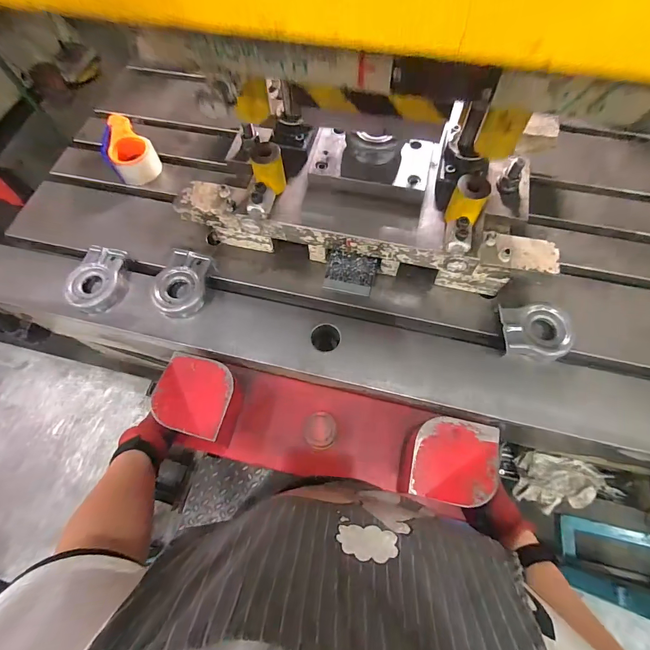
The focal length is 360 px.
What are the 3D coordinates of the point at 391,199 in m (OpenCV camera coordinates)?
(0.115, -0.218, 0.627)

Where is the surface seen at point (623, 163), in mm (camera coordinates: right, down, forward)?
(654, -354, 791)

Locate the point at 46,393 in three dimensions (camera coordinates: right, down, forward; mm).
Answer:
(-768, 188, 996)

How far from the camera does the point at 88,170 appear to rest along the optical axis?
871 mm

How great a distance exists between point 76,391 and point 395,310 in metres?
0.893

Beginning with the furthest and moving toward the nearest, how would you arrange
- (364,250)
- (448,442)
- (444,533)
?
(364,250), (448,442), (444,533)

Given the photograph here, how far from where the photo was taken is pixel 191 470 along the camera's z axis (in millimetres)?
1416

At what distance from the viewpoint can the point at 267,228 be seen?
0.634 meters

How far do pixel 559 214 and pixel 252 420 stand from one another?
0.717m

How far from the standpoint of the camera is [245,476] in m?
1.320

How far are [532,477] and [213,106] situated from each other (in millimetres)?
856

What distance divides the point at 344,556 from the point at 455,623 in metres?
0.075

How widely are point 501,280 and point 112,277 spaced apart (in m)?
0.701

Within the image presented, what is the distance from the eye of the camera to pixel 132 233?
0.738 m

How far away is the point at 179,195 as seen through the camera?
66.0 centimetres

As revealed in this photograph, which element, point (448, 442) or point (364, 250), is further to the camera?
point (364, 250)

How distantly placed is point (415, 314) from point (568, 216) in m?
0.379

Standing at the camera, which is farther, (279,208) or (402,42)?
(279,208)

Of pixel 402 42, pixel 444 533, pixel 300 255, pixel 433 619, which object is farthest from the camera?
pixel 300 255

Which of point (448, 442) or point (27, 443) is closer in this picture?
point (448, 442)

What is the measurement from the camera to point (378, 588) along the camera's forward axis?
22.8 centimetres

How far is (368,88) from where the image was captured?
0.370m

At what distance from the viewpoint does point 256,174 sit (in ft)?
1.983
